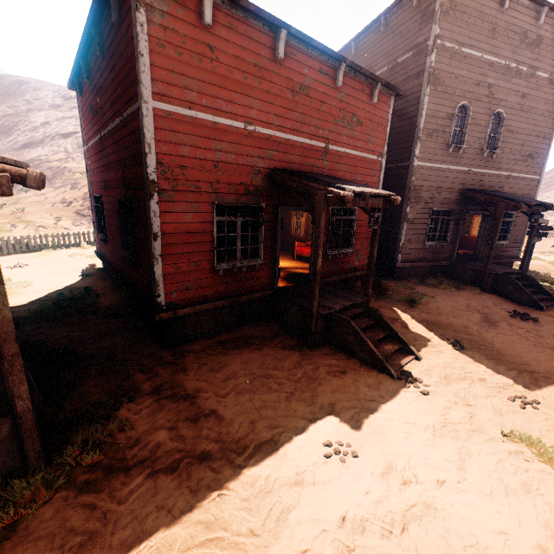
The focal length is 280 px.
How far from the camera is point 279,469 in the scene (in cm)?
363

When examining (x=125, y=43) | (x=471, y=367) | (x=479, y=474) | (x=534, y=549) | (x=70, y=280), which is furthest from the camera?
(x=70, y=280)

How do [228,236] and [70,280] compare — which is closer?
[70,280]

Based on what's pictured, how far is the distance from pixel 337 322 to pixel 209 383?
3.15 meters

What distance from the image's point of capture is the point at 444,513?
319 centimetres

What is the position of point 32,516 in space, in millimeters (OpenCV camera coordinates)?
(-2659, 2602, 3012)

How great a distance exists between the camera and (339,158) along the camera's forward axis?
8406mm

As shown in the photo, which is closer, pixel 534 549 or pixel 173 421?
pixel 534 549

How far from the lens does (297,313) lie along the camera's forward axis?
6992 mm

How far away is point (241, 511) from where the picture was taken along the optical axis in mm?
3139

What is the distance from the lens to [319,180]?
623cm

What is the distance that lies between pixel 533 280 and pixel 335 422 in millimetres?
11679

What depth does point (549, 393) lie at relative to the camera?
5391 millimetres

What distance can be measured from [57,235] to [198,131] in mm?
13943

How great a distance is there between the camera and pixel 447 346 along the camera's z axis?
7000mm

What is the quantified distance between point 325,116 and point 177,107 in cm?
422

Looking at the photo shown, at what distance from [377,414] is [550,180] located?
72.0 metres

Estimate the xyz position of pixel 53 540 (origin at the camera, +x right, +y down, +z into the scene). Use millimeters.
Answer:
(-2266, 2669, 2805)

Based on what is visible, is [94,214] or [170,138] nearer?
[170,138]

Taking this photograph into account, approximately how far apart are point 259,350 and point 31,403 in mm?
4066

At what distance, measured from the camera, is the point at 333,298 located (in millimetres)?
7438

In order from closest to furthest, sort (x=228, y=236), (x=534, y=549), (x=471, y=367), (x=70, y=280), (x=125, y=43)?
(x=534, y=549) → (x=125, y=43) → (x=471, y=367) → (x=70, y=280) → (x=228, y=236)

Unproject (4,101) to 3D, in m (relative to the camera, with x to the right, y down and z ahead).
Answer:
(-47.85, -30.81, 48.69)
